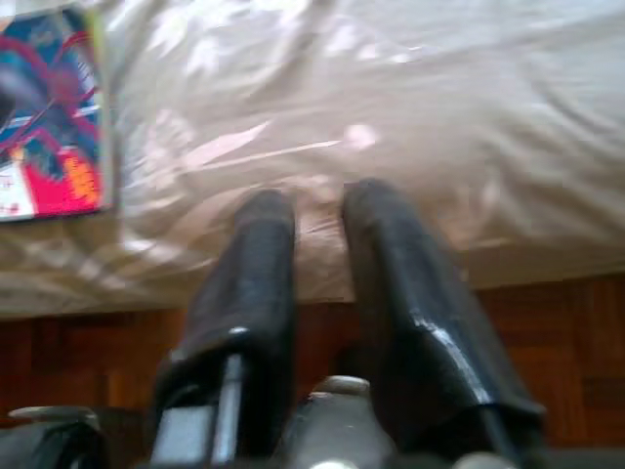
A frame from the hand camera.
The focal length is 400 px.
(1) Find the depth of the magazine @ column 48, row 116. Roughly is fine. Tell me briefly.
Solution: It's 275 mm away.
(2) Tell me the distance between the camera and the surface at column 512, row 217. Roughly is fine. Tell me briefly.
Solution: That's 300 mm.
(3) What's the camera's distance to the surface at column 151, row 40? Roughly is fine. Tell me briefly.
Solution: Roughly 298 mm from the viewpoint.
(4) If you measured straight from the magazine @ column 48, row 116 to the surface at column 338, row 101 with a ruler, what would you get? Roughly is fine. Tell me briefly.
Solution: 211 mm
(5) How far is the surface at column 338, row 101 from me, looking through this camera? Roughly is fine. Tell me briefly.
Solution: 294 mm or so.
(6) In the actual world, the surface at column 151, row 40 is how far from the surface at column 512, row 217? Roughly is fine. Tell me briefly.
Solution: Approximately 312 mm.
(7) Range to the surface at column 435, row 145? Roughly is fine. Tell me briefly.
Solution: Estimated at 289 mm.
